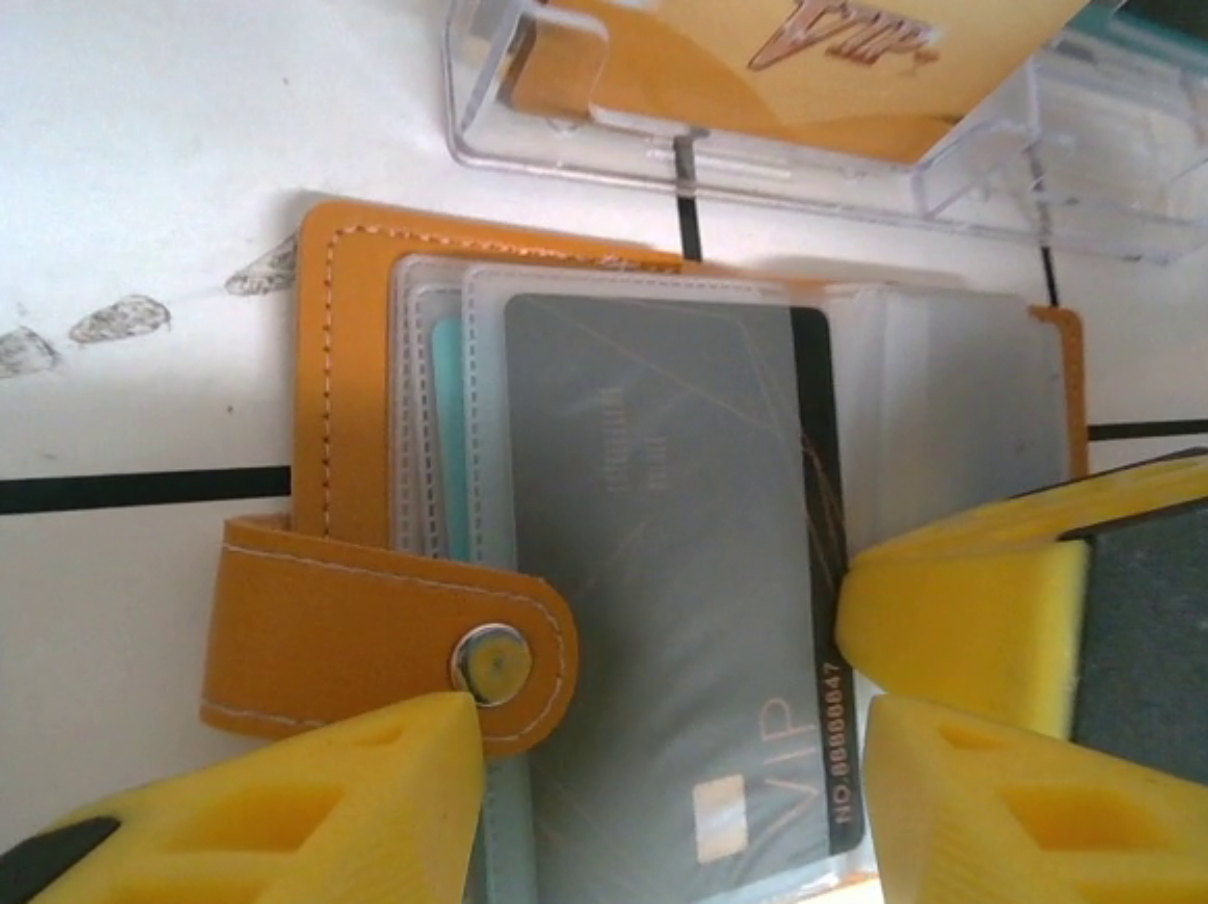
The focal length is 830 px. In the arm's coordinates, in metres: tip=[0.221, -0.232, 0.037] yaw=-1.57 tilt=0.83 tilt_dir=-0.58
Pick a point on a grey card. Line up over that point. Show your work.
Grey card: pixel (666, 533)
Going straight down, the gripper lands at: (603, 714)
Error right in the picture ≈ 0.010 m
Error up in the picture ≈ 0.024 m
Picture right, in the arm's axes = (cos(yaw), sin(yaw)) = (cos(-1.57), sin(-1.57)) = (0.001, -1.000)
Picture up, in the arm's axes = (-sin(yaw), cos(yaw)) = (1.000, 0.001)
Move = error right × picture right + error up × picture up = 0.010 × (0.001, -1.000) + 0.024 × (1.000, 0.001) = (0.024, -0.010) m
New position = tip + move = (0.221, -0.232) + (0.024, -0.010) = (0.245, -0.242) m
Distance to move = √(0.024² + (-0.010)²) = 0.026 m
Lined up already (within 0.02 m)? 0.026 ≥ 0.02, so no
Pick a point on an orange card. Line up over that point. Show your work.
Orange card: pixel (811, 13)
Going straight down, the gripper lands at: (603, 714)
Error right in the picture ≈ 0.022 m
Error up in the picture ≈ 0.100 m
Picture right, in the arm's axes = (cos(yaw), sin(yaw)) = (cos(-1.57), sin(-1.57)) = (0.001, -1.000)
Picture up, in the arm's axes = (-sin(yaw), cos(yaw)) = (1.000, 0.001)
Move = error right × picture right + error up × picture up = 0.022 × (0.001, -1.000) + 0.100 × (1.000, 0.001) = (0.100, -0.022) m
New position = tip + move = (0.221, -0.232) + (0.100, -0.022) = (0.321, -0.254) m
Distance to move = √(0.100² + (-0.022)²) = 0.102 m
Lined up already (within 0.02 m)? 0.102 ≥ 0.02, so no
